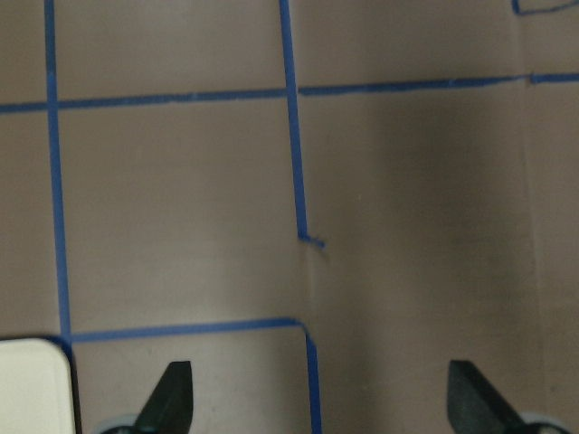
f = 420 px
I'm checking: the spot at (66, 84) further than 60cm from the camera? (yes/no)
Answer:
No.
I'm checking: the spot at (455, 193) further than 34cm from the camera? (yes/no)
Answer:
Yes.
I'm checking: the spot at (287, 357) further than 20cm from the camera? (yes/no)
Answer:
Yes.
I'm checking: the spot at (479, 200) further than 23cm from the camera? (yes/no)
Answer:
Yes.
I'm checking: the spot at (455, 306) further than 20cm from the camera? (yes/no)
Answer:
Yes.
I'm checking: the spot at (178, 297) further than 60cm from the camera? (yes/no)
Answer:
No.
